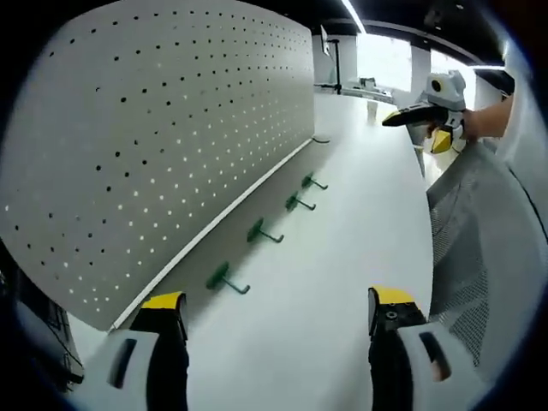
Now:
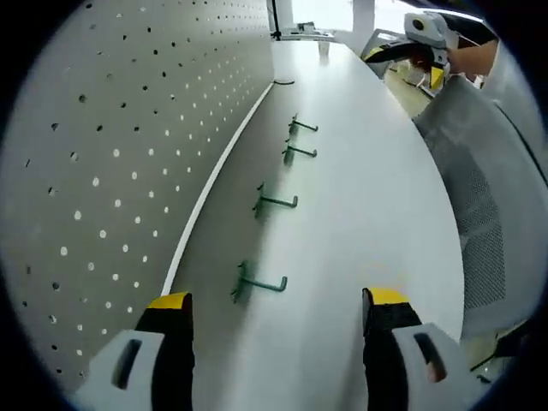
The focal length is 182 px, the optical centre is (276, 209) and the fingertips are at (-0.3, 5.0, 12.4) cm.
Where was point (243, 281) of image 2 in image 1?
[220, 277]
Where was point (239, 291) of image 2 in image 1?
[215, 282]
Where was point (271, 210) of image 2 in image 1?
[260, 239]
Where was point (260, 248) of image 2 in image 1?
[242, 261]
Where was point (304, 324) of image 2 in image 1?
[252, 321]
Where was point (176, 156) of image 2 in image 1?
[194, 192]
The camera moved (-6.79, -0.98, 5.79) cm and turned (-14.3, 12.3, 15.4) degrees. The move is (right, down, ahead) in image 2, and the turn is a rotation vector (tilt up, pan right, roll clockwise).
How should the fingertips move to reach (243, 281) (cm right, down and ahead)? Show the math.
Match in image 1: (220, 277)
Lens distortion: small
Corrected for the turn = (220, 277) rotated by (14.3, -12.3, -15.4) degrees = (195, 250)
Shift in x = 195 - 243 = -48 px
Pixels from centre = 195 - 276 = -81 px
Depth = (focal length * move right - pixels from centre * move ahead) / shift = (182 * (-6.79) - (-81) * 5.79) / (-48) = (-1235.78 - (-468.99)) / (-48) = -766.79 / (-48) = 16.0 cm
Right of the camera ≈ -3.2 cm
Down from the camera ≈ 6.8 cm
From the fingertips = (right, down, depth) - fingertips = (-3.2, 6.8, 16.0) - (-0.3, 5.0, 12.4) = (-2.9, 1.8, 3.6) cm
Between the fingers? no
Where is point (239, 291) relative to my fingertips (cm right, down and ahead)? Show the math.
Match in image 1: (215, 282)
Lens distortion: small
Corrected for the turn = (215, 282) rotated by (14.3, -12.3, -15.4) degrees = (191, 256)
Shift in x = 191 - 239 = -48 px
Pixels from centre = 191 - 276 = -85 px
Depth = (focal length * move right - pixels from centre * move ahead) / shift = (182 * (-6.79) - (-85) * 5.79) / (-48) = (-1235.78 - (-492.15)) / (-48) = -743.63 / (-48) = 15.5 cm
Right of the camera ≈ -3.5 cm
Down from the camera ≈ 7.7 cm
From the fingertips = (right, down, depth) - fingertips = (-3.5, 7.7, 15.5) - (-0.3, 5.0, 12.4) = (-3.2, 2.7, 3.1) cm
Between the fingers? no
